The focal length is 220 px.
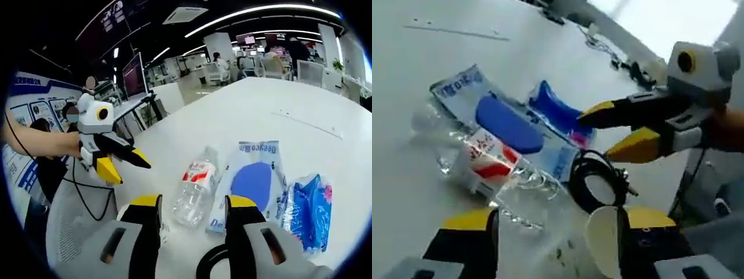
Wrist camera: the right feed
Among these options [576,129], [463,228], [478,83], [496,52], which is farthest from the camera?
[496,52]

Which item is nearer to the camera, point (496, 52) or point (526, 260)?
point (526, 260)

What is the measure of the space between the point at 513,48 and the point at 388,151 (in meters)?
0.433

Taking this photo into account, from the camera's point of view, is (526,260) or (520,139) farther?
(520,139)

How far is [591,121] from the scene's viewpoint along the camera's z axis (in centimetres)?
24.8

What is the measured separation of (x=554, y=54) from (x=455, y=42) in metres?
0.349

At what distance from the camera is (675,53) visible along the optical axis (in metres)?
0.216

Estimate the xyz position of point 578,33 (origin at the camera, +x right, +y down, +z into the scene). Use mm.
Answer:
(128, -635, 1238)

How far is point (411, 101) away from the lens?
9.43 inches

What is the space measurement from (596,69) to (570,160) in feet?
2.075

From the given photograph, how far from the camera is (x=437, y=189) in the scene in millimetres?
194

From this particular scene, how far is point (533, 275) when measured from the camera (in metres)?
0.189

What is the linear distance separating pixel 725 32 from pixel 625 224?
8.378ft

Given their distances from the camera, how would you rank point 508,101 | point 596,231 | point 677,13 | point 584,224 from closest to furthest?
point 596,231
point 584,224
point 508,101
point 677,13

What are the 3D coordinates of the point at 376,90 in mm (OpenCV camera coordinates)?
(-232, -56, 212)

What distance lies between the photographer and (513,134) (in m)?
0.295

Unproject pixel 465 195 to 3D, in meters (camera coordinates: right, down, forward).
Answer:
(-0.093, 0.059, 0.209)

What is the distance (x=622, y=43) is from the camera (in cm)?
233.5

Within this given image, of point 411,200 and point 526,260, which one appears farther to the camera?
point 526,260

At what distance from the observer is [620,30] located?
2.302 m

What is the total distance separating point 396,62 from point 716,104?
0.432m

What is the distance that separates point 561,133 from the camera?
37.9 cm

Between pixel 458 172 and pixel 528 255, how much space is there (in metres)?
0.107
